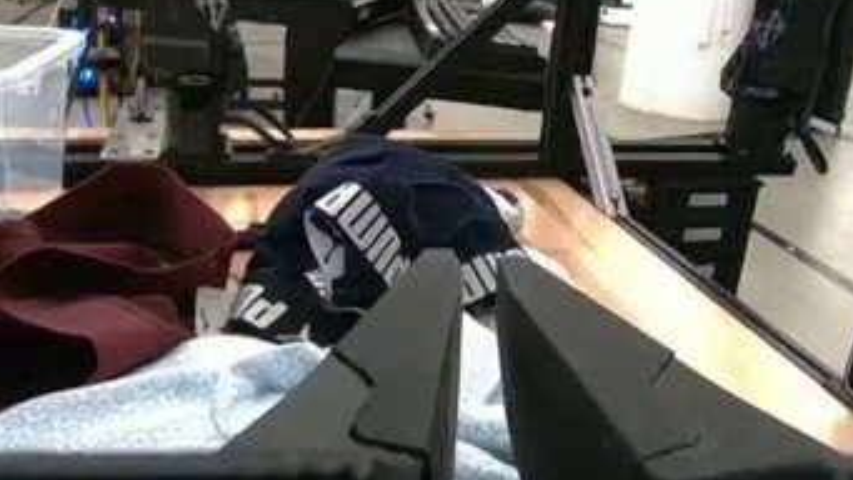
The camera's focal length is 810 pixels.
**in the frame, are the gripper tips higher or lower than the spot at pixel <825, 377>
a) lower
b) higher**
b)

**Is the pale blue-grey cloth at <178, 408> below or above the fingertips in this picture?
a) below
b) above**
a)

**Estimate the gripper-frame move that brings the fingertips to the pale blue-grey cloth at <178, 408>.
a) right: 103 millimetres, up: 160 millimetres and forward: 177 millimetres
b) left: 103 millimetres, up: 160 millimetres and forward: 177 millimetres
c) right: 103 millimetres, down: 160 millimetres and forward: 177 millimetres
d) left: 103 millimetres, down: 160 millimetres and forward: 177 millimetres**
d)

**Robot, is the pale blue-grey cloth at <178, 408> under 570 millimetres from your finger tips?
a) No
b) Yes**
b)

